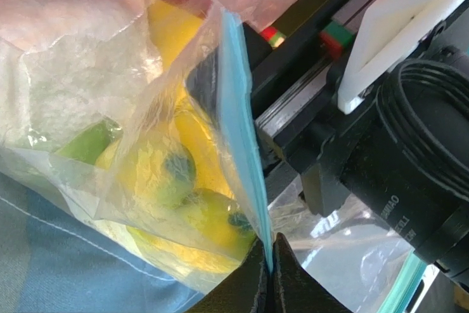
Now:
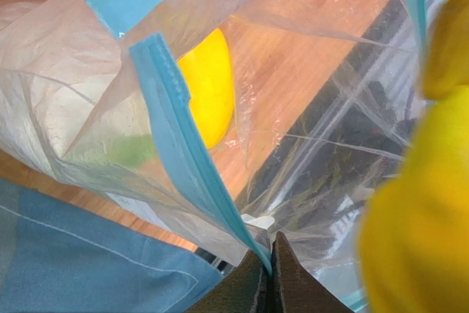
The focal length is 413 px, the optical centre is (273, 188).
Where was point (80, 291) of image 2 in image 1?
[92, 307]
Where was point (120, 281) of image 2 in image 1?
[127, 293]
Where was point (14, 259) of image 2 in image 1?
[29, 272]
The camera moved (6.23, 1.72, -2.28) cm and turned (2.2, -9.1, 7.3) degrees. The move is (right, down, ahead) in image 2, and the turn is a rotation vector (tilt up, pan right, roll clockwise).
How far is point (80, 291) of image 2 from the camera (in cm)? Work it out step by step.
In image 1: (92, 307)
Lens distortion: small
Corrected for the turn = (92, 307) rotated by (-2.2, 9.1, -7.3) degrees = (180, 335)
Shift in x = 180 - 80 = 100 px
Pixels from centre = 180 - 273 = -93 px
Depth = (focal length * move right - pixels from centre * move ahead) / shift = (413 * 6.23 - (-93) * (-2.28)) / 100 = (2572.99 - 212.04) / 100 = 2360.95 / 100 = 23.6 cm
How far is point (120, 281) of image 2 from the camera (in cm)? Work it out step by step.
In image 1: (127, 293)
Lens distortion: small
Corrected for the turn = (127, 293) rotated by (-2.2, 9.1, -7.3) degrees = (211, 319)
Shift in x = 211 - 120 = 91 px
Pixels from centre = 211 - 273 = -62 px
Depth = (focal length * move right - pixels from centre * move ahead) / shift = (413 * 6.23 - (-62) * (-2.28)) / 91 = (2572.99 - 141.36) / 91 = 2431.63 / 91 = 26.7 cm
